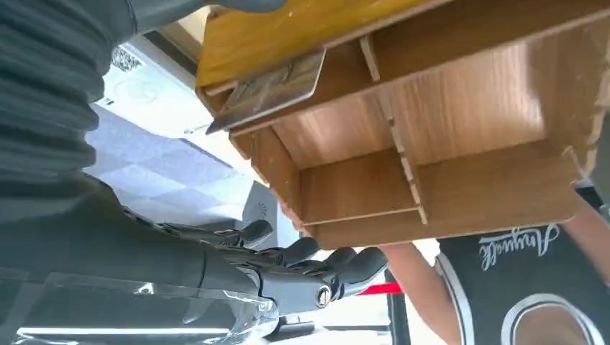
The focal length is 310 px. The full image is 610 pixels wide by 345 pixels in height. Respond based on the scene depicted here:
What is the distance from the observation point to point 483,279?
0.753 meters

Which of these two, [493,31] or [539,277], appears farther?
[539,277]

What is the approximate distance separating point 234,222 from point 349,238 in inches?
120.29

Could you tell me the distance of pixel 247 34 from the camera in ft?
0.611

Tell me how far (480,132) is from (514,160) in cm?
3.3

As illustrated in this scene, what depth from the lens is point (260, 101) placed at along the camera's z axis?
5.42 inches

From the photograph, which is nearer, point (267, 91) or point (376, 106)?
point (267, 91)

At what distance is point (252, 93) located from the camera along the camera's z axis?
0.497ft

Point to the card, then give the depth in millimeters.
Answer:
(270, 90), 143 millimeters

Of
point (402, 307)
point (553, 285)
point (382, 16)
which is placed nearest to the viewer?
point (382, 16)

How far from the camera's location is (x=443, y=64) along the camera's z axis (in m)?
0.149

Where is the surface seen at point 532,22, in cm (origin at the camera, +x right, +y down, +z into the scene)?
(10.1, -6.7, 13.6)

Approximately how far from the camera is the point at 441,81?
206mm

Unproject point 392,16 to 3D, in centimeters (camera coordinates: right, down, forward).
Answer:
(4.0, -7.2, 14.1)

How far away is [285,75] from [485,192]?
17.5 cm

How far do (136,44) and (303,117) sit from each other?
12.4 centimetres

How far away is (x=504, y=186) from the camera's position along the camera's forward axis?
225 mm

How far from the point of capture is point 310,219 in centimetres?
26.0

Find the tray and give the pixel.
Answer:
(431,143)
